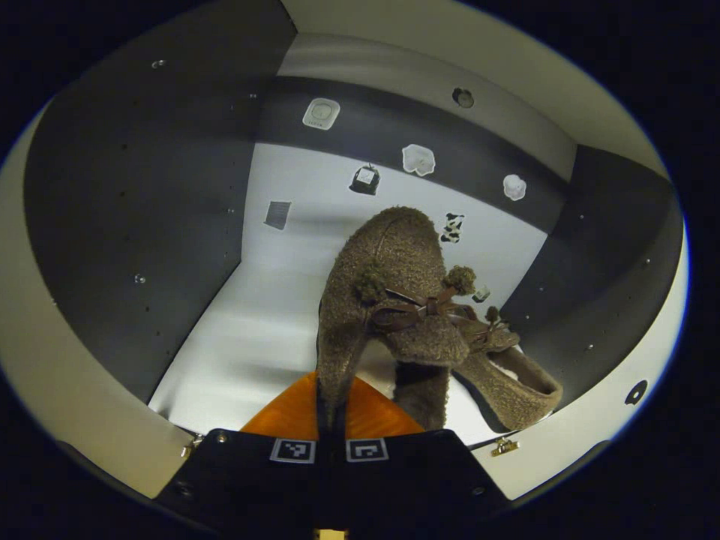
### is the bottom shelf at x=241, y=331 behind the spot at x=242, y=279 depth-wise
No

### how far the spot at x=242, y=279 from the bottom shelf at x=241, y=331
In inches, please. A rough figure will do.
4 in

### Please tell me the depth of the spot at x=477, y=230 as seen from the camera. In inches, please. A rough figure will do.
13 in

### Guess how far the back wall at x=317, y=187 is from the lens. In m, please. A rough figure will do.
0.29 m

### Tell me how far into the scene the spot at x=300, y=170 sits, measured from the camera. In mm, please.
274 mm

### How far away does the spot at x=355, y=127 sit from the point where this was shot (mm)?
245 mm

